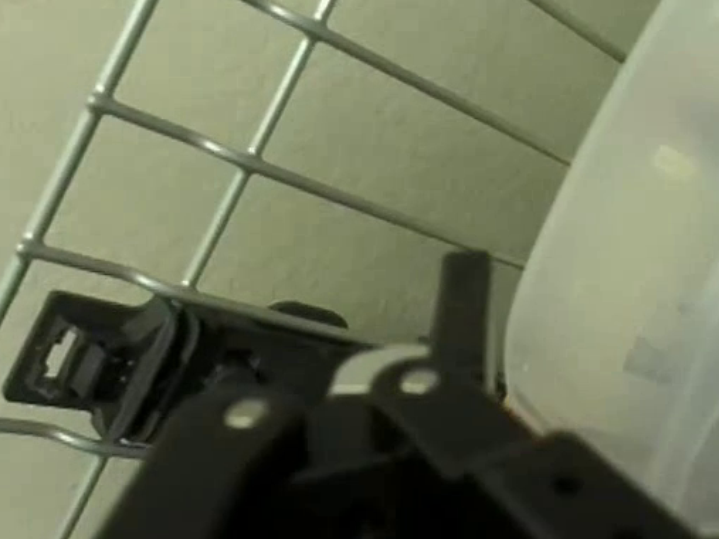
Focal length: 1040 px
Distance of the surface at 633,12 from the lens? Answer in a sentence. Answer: In camera coordinates, the surface at 633,12 has a depth of 494 millimeters.
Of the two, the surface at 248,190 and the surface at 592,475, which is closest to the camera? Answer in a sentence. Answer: Checking the surface at 248,190 against the surface at 592,475, the one with less depth is the surface at 592,475.
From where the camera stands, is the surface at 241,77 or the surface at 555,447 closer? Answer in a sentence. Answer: From the camera's viewpoint, the closer of the surface at 241,77 and the surface at 555,447 is the surface at 555,447.
